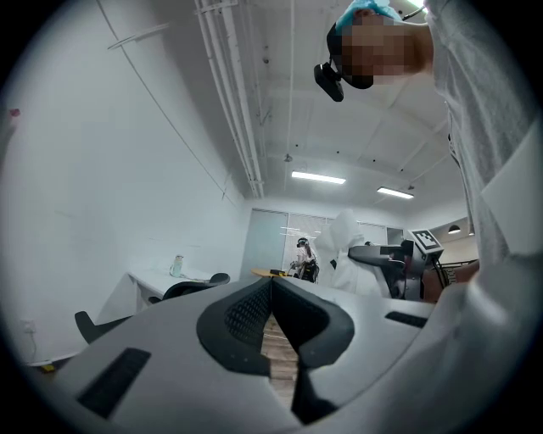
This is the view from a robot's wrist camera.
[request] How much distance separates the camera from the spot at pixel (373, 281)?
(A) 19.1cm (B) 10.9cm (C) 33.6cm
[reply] (A) 19.1cm
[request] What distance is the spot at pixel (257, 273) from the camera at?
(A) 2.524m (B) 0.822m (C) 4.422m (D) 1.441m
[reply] (A) 2.524m
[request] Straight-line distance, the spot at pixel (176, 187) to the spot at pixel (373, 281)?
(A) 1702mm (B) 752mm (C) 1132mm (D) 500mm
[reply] (A) 1702mm
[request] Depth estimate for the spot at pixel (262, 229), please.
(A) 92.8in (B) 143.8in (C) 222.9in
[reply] (B) 143.8in
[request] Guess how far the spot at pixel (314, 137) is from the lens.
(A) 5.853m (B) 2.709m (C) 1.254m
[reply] (B) 2.709m
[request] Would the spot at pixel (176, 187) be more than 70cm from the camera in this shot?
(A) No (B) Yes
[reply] (B) Yes
